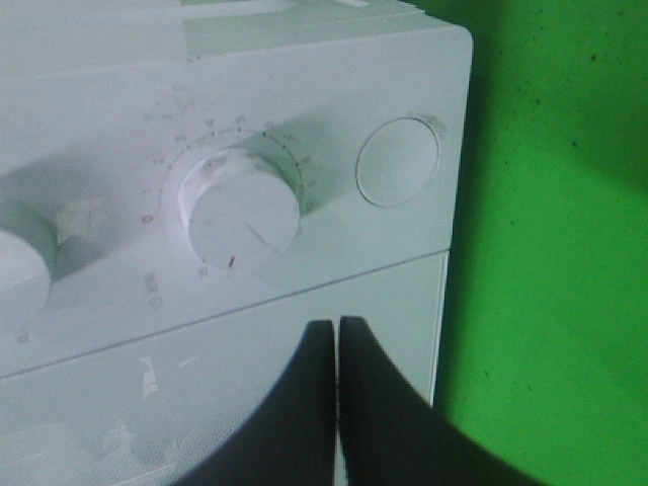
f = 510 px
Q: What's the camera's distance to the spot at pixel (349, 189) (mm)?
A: About 186 millimeters.
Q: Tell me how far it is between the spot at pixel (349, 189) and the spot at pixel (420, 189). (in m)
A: About 0.030 meters.
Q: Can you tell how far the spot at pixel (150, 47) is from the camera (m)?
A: About 0.156 meters.
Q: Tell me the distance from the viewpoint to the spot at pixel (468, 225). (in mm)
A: About 225 millimeters.
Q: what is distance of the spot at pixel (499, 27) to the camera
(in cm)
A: About 18.2 centimeters.
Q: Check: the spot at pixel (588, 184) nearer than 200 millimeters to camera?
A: Yes.
